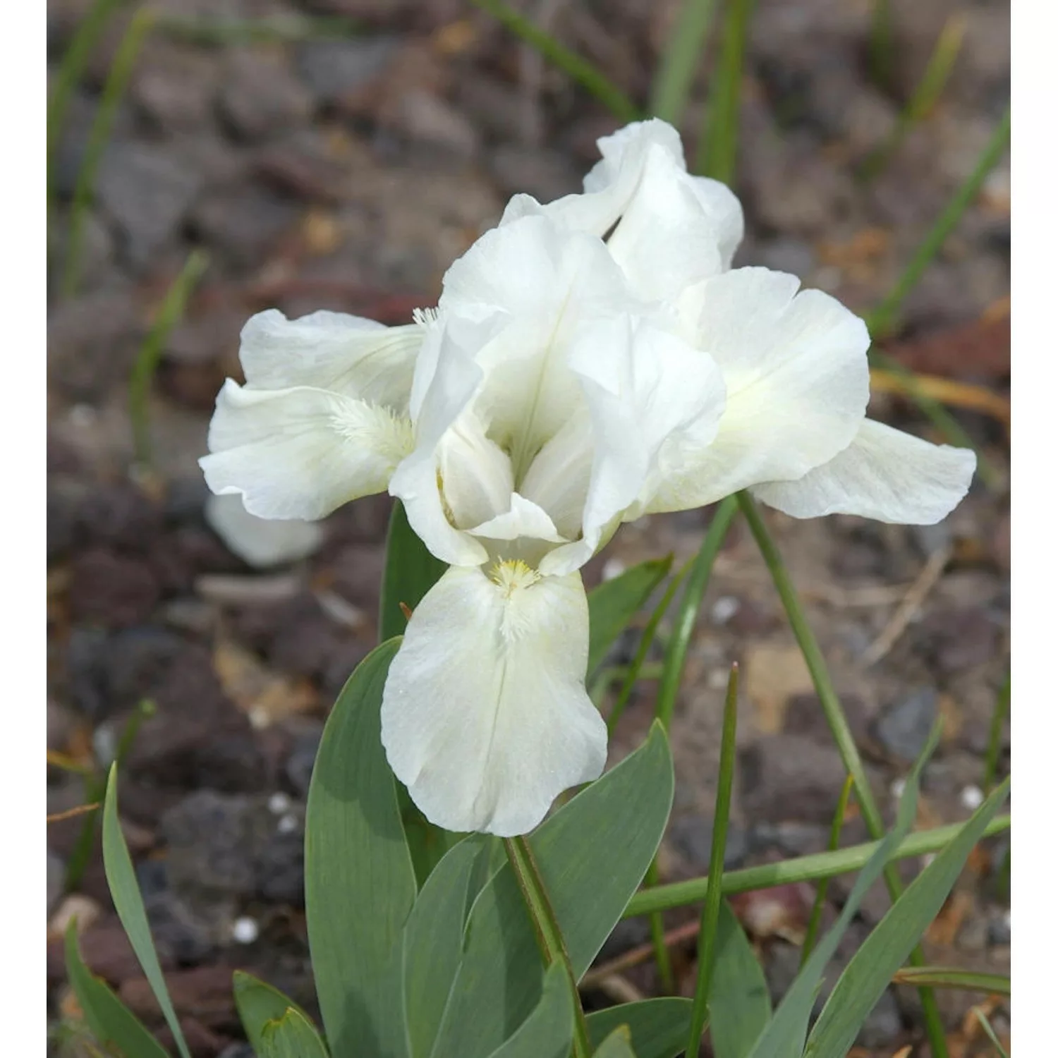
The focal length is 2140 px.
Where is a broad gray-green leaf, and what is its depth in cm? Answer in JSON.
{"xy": [404, 573], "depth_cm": 27.5}
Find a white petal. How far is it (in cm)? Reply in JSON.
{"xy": [492, 700], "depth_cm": 23.7}
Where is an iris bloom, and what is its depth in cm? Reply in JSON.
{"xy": [562, 448], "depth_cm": 25.1}
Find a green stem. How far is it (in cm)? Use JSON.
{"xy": [797, 869], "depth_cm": 26.4}
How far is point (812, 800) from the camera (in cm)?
36.4
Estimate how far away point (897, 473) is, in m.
0.256
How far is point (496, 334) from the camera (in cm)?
24.4
